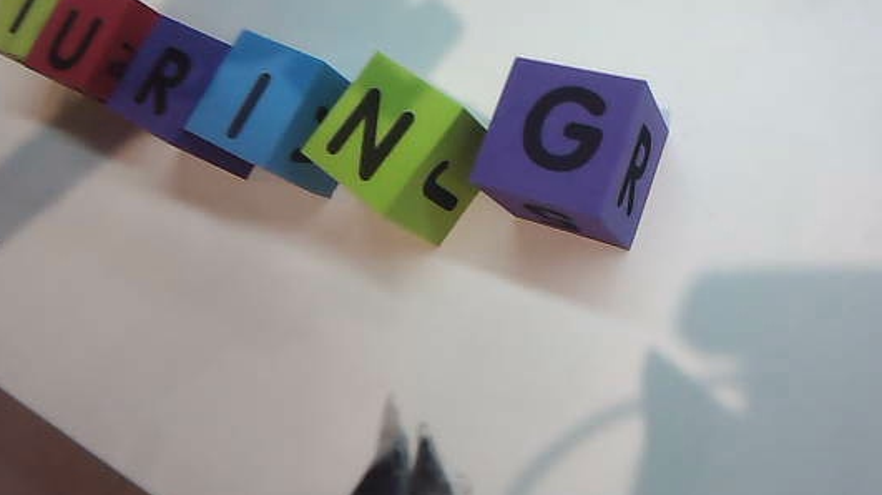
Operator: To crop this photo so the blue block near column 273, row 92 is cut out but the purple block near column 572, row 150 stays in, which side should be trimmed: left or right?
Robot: left
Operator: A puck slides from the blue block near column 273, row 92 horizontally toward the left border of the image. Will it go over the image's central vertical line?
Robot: no
